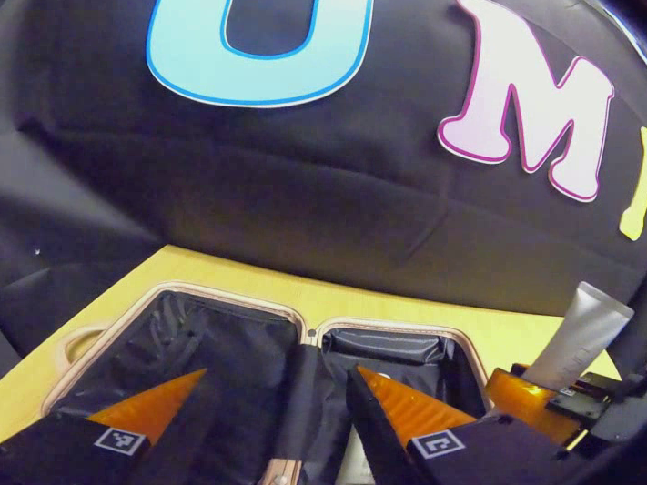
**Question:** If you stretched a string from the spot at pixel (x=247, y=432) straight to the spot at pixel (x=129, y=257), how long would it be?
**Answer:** 0.529 m

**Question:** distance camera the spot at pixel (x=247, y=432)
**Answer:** 0.231 m

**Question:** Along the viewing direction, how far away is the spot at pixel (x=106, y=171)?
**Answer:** 0.399 m

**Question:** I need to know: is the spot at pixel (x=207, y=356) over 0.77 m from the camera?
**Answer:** nope

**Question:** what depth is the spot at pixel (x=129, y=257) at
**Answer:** 0.567 m

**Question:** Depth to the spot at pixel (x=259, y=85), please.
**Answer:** 0.299 m

